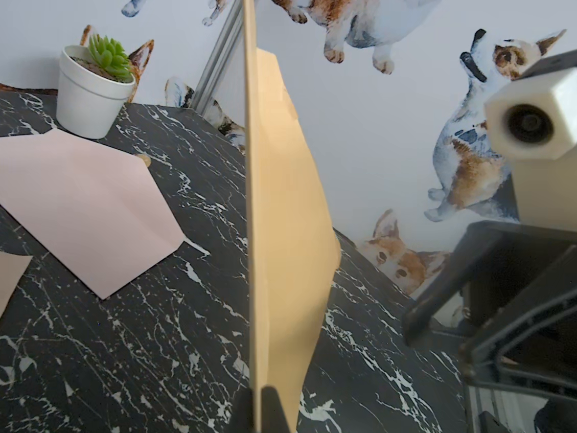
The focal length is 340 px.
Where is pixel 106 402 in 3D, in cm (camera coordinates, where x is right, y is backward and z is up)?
(-12.6, -22.8, -12.0)

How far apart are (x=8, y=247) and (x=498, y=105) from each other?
351mm

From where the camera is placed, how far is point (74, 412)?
0.212 meters

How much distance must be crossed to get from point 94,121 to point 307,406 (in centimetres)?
40.7

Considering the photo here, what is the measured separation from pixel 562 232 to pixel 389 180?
1.731ft

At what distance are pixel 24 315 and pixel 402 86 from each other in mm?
649

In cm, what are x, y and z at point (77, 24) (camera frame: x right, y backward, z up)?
(-30.3, -46.3, 25.8)

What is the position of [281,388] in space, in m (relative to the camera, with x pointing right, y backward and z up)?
(-0.003, -0.119, -0.056)

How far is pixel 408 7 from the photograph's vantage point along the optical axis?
0.624 m

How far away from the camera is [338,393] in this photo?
36.8cm

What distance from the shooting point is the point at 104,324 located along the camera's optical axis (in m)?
0.267

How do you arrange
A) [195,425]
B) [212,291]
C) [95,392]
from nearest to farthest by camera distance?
[95,392] → [195,425] → [212,291]

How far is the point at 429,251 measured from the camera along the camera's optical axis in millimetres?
691

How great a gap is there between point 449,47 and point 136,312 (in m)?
0.628

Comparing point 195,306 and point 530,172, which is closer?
point 530,172

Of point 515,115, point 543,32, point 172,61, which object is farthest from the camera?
point 172,61

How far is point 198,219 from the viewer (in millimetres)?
454

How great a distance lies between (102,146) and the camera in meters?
0.400

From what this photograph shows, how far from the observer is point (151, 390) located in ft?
0.829

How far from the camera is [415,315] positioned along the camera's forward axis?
0.174 m

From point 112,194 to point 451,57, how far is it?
1.922 ft

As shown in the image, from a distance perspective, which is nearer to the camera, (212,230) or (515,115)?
(515,115)

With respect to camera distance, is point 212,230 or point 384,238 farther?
point 384,238
